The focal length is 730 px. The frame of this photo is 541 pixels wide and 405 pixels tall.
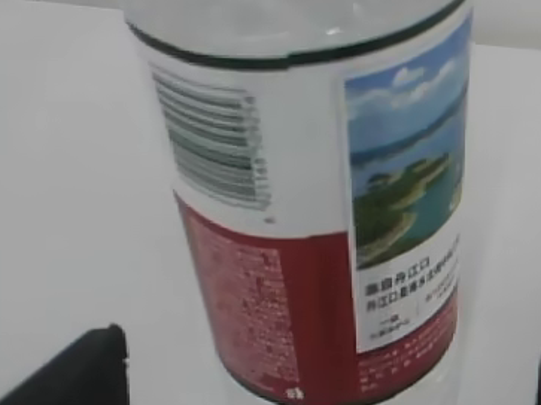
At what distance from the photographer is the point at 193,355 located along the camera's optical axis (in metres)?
0.229

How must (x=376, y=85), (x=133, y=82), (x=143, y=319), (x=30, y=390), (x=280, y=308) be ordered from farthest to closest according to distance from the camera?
(x=133, y=82), (x=143, y=319), (x=280, y=308), (x=376, y=85), (x=30, y=390)

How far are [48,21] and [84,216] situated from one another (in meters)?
0.192

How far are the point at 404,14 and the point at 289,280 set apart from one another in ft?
0.180

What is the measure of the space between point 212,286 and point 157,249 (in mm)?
117

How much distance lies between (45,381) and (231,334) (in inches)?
2.73

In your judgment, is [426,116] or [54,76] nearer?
[426,116]

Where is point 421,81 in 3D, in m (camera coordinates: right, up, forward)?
(0.025, 0.020, 0.120)

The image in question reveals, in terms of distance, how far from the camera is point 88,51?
1.315ft

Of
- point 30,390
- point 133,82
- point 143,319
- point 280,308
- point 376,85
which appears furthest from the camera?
point 133,82

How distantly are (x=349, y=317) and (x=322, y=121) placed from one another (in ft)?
0.154

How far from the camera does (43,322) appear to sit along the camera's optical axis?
24.7cm

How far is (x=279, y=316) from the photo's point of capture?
148 millimetres

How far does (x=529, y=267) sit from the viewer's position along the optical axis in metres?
0.239

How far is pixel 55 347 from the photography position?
0.783 feet

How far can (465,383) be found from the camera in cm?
20.6

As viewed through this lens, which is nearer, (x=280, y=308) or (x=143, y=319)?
(x=280, y=308)

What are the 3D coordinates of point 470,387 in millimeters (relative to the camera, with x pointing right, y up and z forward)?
(57, -53, 205)

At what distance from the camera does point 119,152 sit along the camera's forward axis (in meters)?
0.322

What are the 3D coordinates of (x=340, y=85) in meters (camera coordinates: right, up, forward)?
(0.011, 0.018, 0.114)

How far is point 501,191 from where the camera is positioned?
27.1 centimetres

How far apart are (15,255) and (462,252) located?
161 millimetres

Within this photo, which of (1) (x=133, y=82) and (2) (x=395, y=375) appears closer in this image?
(2) (x=395, y=375)
